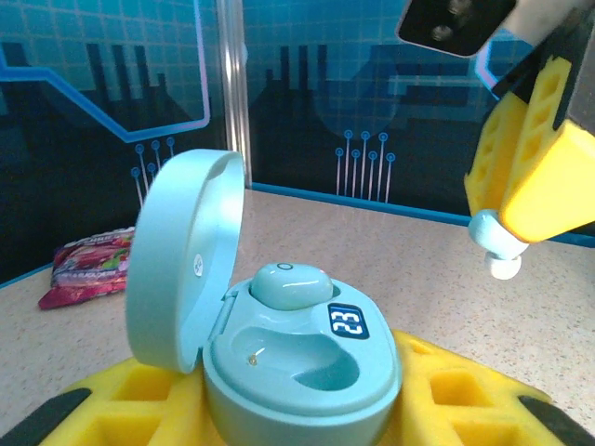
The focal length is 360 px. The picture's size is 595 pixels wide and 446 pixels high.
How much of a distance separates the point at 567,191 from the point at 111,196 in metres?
0.650

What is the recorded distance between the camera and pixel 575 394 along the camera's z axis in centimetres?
30.1

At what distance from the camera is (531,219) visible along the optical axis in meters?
0.123

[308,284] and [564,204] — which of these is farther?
[564,204]

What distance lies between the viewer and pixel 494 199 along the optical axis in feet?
0.477

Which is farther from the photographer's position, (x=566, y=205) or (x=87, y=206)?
(x=87, y=206)

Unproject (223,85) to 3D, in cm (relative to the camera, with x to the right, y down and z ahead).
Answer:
(-16.6, -30.7, 81.0)

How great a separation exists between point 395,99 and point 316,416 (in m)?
0.703

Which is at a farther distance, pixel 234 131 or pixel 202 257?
pixel 234 131

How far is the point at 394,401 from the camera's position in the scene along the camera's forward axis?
6.2cm

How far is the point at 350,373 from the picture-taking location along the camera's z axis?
66 mm

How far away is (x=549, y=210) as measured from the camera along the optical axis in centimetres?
11.9

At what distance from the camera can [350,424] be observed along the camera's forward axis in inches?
2.17

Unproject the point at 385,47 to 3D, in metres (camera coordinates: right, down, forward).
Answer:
(0.161, -0.320, 0.658)

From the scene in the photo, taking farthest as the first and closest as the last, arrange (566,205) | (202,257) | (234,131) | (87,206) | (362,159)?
1. (234,131)
2. (362,159)
3. (87,206)
4. (566,205)
5. (202,257)

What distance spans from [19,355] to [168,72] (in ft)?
1.740

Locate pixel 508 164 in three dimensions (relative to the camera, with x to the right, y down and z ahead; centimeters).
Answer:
(8.7, -2.4, 14.8)

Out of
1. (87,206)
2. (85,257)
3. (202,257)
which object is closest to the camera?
(202,257)

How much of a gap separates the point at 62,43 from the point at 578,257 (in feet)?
2.633

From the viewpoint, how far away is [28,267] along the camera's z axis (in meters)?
0.519

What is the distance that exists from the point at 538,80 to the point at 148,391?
6.33 inches

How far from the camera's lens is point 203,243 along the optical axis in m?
0.085

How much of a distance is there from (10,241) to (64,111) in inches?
7.85
